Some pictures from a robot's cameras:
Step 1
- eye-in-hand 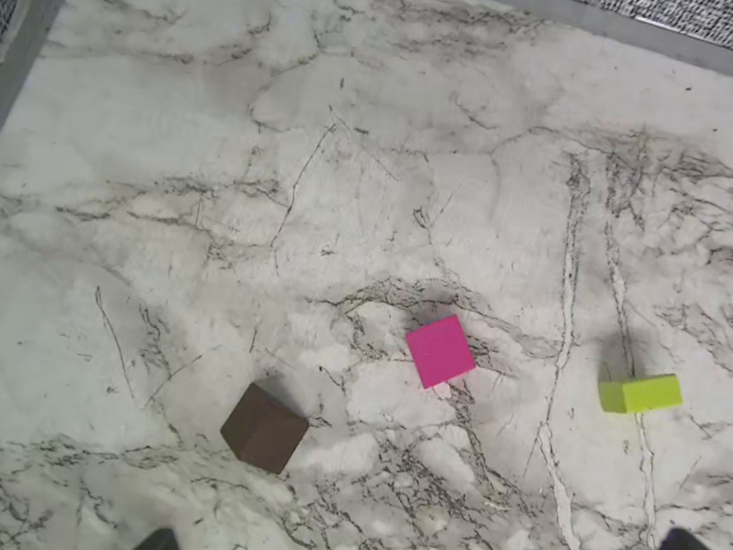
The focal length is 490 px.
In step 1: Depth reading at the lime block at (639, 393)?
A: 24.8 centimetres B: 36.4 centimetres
A
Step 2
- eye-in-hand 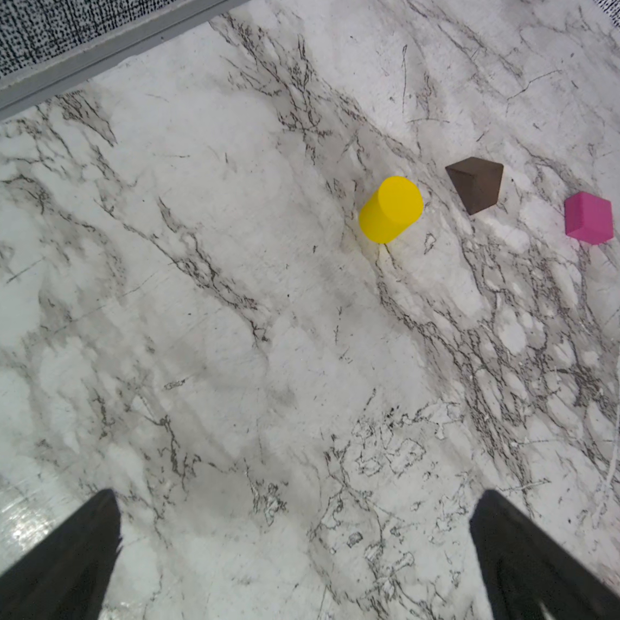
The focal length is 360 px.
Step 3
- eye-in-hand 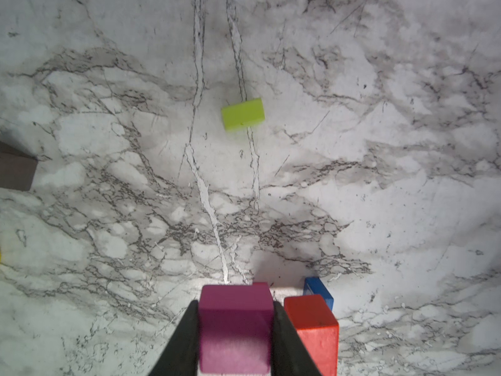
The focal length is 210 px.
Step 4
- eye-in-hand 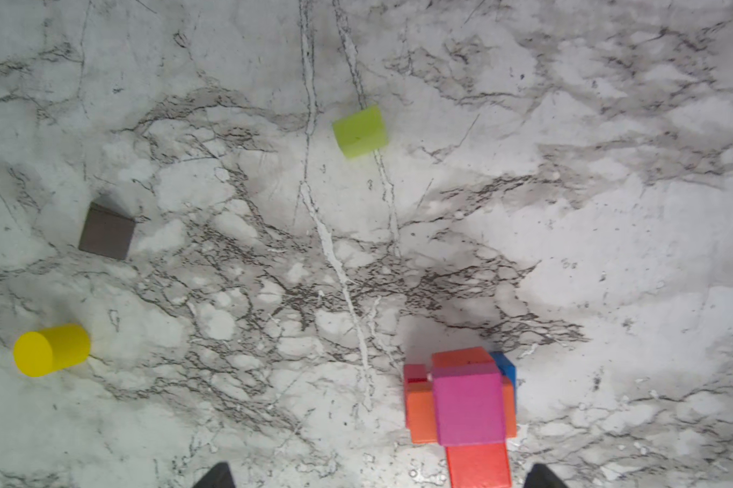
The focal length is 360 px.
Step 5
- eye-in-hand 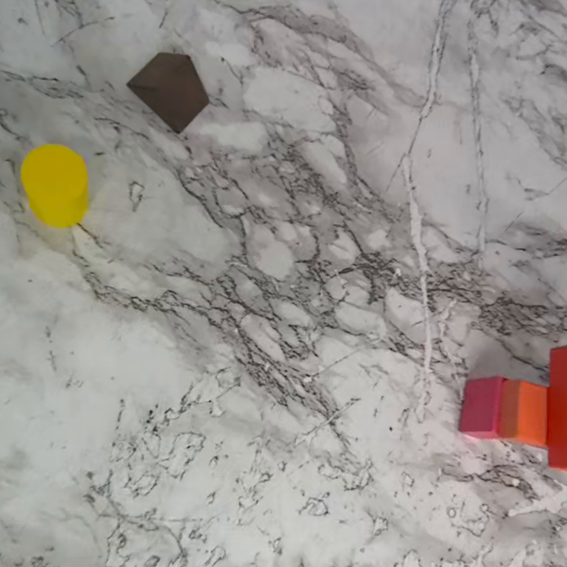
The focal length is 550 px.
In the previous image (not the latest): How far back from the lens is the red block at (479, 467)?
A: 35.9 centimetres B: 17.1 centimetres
B
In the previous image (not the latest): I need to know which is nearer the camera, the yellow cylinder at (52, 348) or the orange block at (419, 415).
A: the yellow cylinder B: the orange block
B
